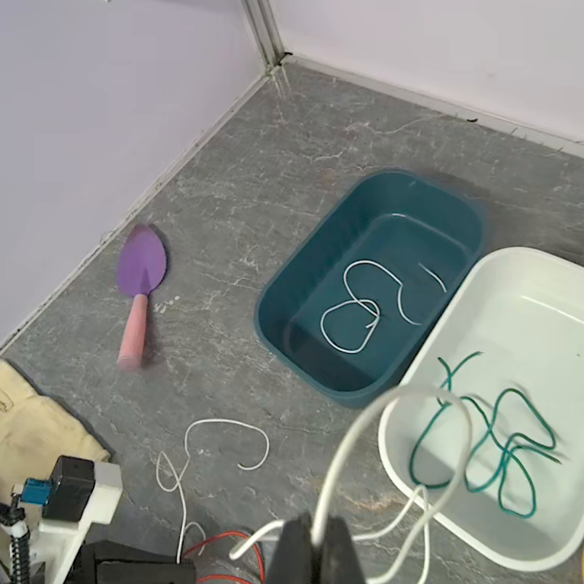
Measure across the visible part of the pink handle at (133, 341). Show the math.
Physical size ≈ 9.8 cm
Edges: (127, 371), (144, 294)
Size in pixels = √((144 - 127)² + (371 - 294)²) = 79 px
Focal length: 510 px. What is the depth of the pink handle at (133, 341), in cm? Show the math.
Depth = focal length × physical size / size in pixels = 510 × 9.8 / 79 = 63.3 cm
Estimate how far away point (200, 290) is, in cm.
64.7
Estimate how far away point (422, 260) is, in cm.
58.3
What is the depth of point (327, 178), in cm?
69.7
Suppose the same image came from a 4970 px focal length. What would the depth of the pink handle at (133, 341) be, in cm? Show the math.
Depth = focal length × physical size / size in pixels = 4970 × 9.8 / 79 = 616.5 cm
